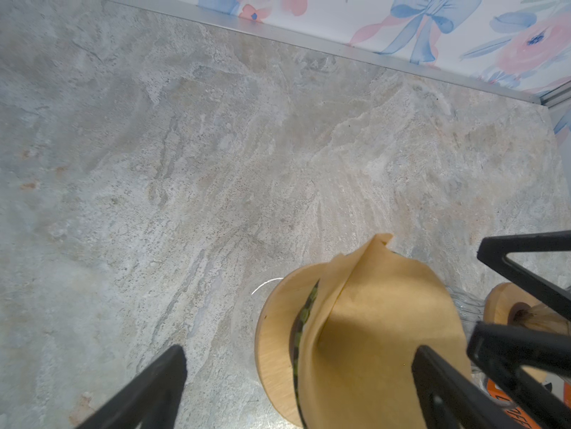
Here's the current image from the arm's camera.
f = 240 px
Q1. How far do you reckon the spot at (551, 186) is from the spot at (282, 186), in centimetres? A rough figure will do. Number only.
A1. 64

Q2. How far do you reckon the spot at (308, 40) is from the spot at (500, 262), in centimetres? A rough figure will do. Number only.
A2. 37

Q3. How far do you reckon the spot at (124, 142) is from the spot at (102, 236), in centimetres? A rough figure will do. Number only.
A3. 9

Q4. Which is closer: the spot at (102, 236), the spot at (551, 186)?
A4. spot at (102, 236)

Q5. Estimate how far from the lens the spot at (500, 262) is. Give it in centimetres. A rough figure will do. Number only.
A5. 15

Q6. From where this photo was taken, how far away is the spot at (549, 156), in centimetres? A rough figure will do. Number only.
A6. 52

